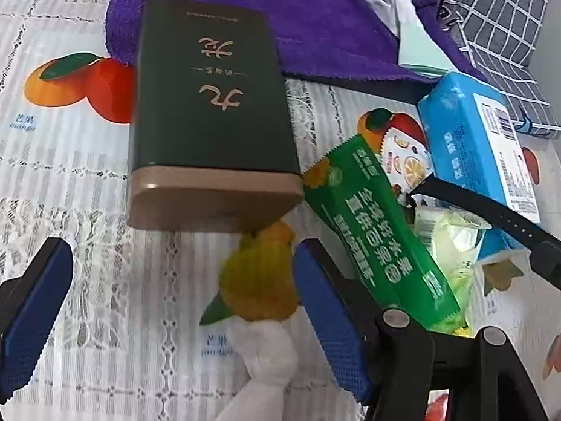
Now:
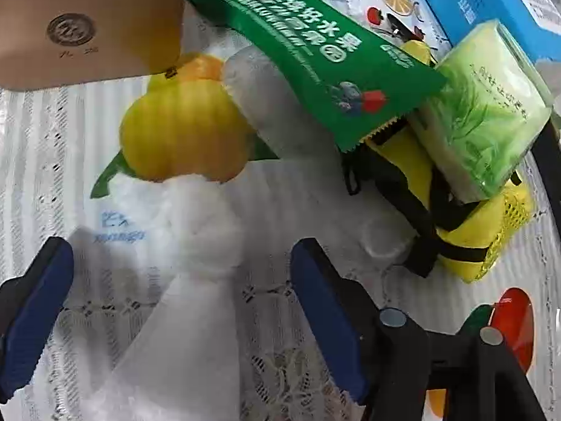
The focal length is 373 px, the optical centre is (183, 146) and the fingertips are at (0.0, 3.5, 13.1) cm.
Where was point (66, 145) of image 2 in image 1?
[181, 283]
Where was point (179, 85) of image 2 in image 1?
[261, 245]
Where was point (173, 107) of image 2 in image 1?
[256, 264]
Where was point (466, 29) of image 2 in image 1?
[459, 208]
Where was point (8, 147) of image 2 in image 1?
[135, 277]
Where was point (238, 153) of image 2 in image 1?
[293, 298]
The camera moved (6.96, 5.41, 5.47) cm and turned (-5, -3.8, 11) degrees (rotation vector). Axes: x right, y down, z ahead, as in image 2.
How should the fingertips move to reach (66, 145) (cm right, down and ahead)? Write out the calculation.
In image 1: (181, 283)
Lens distortion: small
Corrected for the turn = (181, 283) rotated by (5, 3.8, -11) degrees = (228, 243)
Shift in x = 228 - 66 = 162 px
Pixels from centre = 228 - 183 = 45 px
Depth = (focal length * move right - pixels from centre * move ahead) / shift = (373 * 6.96 - 45 * 5.47) / 162 = (2596.08 - 246.15) / 162 = 2349.93 / 162 = 14.5 cm
Right of the camera: about -4.7 cm
Down from the camera: about -0.1 cm
From the fingertips = (right, down, depth) - fingertips = (-4.7, -0.1, 14.5) - (0.0, 3.5, 13.1) = (-4.7, -3.6, 1.4) cm
Would closing now pinch that exact spot? no
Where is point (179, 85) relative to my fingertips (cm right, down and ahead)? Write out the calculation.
In image 1: (261, 245)
Lens distortion: small
Corrected for the turn = (261, 245) rotated by (5, 3.8, -11) degrees = (300, 194)
Shift in x = 300 - 179 = 121 px
Pixels from centre = 300 - 183 = 117 px
Depth = (focal length * move right - pixels from centre * move ahead) / shift = (373 * 6.96 - 117 * 5.47) / 121 = (2596.08 - 639.99) / 121 = 1956.09 / 121 = 16.2 cm
Right of the camera = (x - centre x) * depth / focal length = (179 - 183) * 16.2 / 373 = -0.2 cm
Down from the camera = (y - centre y) * depth / focal length = (85 - 146) * 16.2 / 373 = -2.6 cm
From the fingertips = (right, down, depth) - fingertips = (-0.2, -2.6, 16.2) - (0.0, 3.5, 13.1) = (-0.2, -6.1, 3.1) cm
Would closing now pinch that exact spot? no
